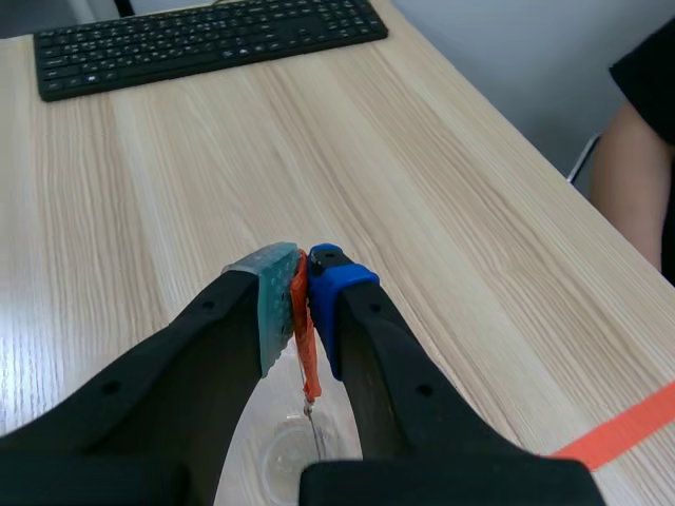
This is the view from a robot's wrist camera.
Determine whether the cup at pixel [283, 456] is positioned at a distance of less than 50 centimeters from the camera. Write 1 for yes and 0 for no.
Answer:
1
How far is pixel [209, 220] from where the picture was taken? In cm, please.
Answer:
About 37.4 centimeters.
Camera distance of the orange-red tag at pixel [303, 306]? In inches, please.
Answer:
Close to 4.9 inches.
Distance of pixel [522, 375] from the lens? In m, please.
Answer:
0.309 meters, roughly.
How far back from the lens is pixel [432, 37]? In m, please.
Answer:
It's 0.668 meters away.
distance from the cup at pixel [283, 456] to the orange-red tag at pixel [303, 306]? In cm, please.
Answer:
Roughly 19.1 centimeters in a straight line.
